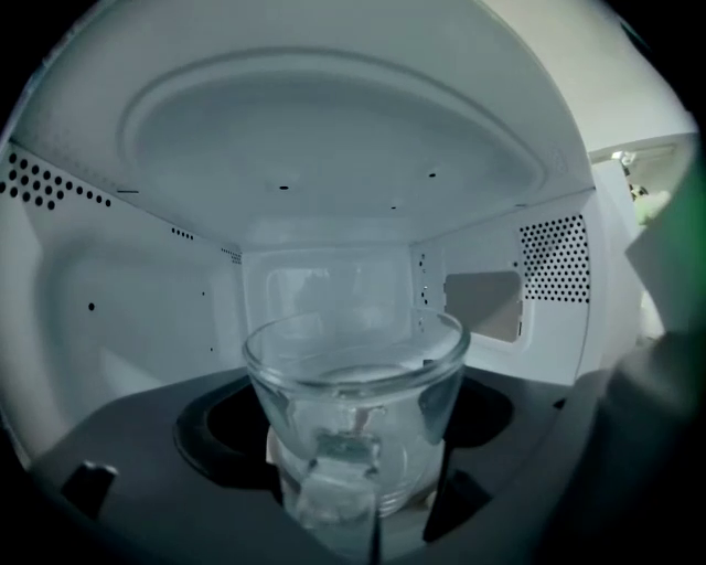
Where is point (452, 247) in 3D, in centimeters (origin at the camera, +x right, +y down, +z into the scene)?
(13.7, -4.6, 20.4)

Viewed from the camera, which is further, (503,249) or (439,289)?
(439,289)

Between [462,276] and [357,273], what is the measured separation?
0.534ft

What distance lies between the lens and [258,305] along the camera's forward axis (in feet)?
0.821

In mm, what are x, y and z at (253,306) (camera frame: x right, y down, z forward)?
(-161, 40, 246)

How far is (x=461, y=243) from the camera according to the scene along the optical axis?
0.615 ft

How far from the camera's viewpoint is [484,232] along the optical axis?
15.1 centimetres

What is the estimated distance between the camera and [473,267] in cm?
17.2

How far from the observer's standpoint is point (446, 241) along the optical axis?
8.45 inches

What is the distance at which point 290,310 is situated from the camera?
10.34 inches

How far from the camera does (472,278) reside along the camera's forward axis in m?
0.175

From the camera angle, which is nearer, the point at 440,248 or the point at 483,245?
the point at 483,245

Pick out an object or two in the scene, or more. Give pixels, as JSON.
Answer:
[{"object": "clear glass cup", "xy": [354, 380]}]

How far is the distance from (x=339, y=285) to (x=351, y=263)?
0.043 metres

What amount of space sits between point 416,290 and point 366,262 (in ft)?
0.348

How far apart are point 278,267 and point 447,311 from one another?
269 mm

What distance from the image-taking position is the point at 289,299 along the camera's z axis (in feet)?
0.863

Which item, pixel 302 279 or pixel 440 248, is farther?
pixel 302 279
